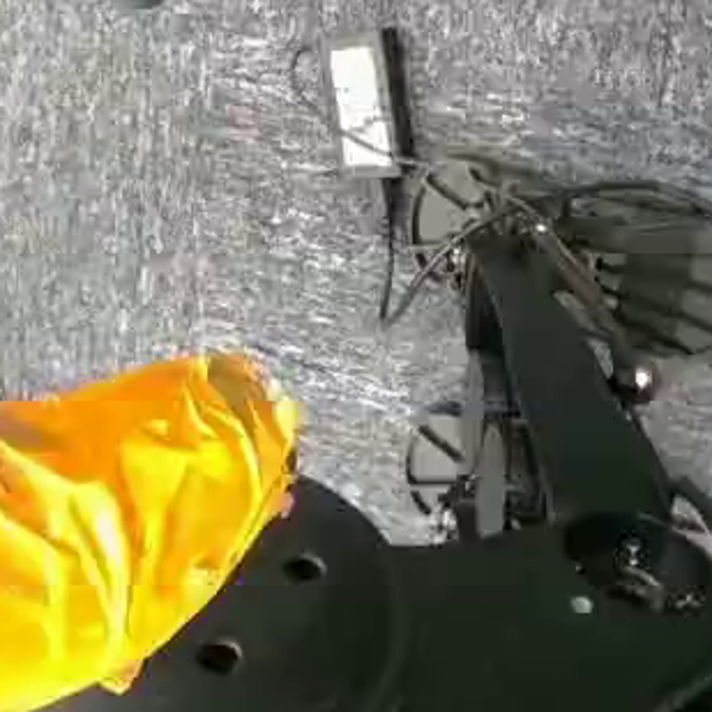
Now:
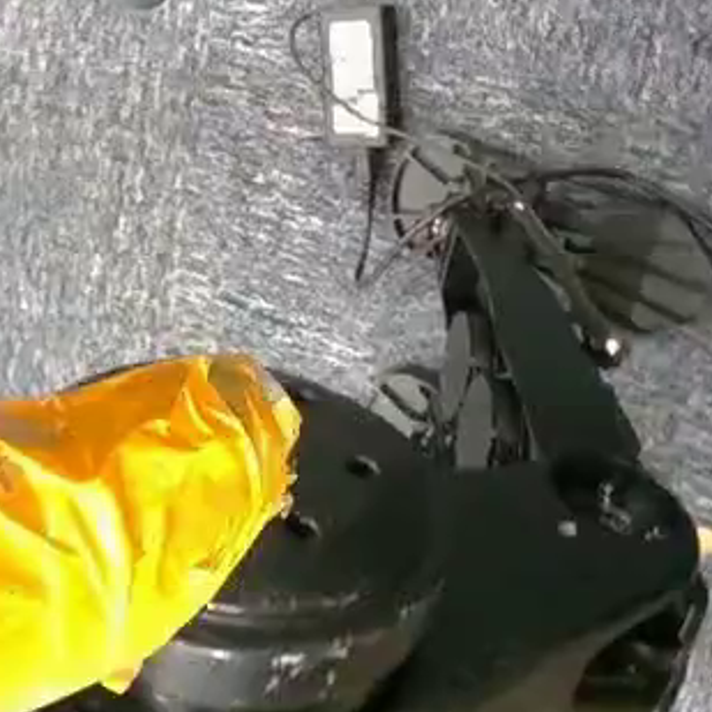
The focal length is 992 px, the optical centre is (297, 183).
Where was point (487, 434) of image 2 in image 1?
[503, 488]
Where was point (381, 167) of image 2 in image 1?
[398, 197]
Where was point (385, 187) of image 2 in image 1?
[404, 218]
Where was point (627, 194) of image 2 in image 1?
[660, 205]
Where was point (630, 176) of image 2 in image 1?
[660, 186]
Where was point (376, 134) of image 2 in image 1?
[388, 164]
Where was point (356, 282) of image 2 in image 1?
[383, 319]
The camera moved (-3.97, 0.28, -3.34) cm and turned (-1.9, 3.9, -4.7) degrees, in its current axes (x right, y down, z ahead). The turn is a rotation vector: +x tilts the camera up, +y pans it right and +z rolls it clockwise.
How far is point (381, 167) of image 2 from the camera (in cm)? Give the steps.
Match in image 1: (398, 197)
Lens distortion: small
With the camera's turn undone = (398, 197) rotated by (1.9, -3.9, 4.7) degrees = (330, 170)
Parallax in x = 330 - 381 = -51 px
Pixels from centre = 330 - 297 = 33 px
Depth = (focal length · move right - pixels from centre · move ahead) / parallax = (992 · (-3.97) - 33 · (-3.34)) / (-51) = (-3938.24 - (-110.22)) / (-51) = -3828.02 / (-51) = 75.1 cm
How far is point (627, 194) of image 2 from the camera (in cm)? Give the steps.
Match in image 1: (660, 205)
Lens distortion: small
With the camera's turn undone = (660, 205) rotated by (1.9, -3.9, 4.7) degrees = (583, 198)
Parallax in x = 583 - 627 = -44 px
Pixels from centre = 583 - 297 = 286 px
Depth = (focal length · move right - pixels from centre · move ahead) / parallax = (992 · (-3.97) - 286 · (-3.34)) / (-44) = (-3938.24 - (-955.24)) / (-44) = -2983 / (-44) = 67.8 cm
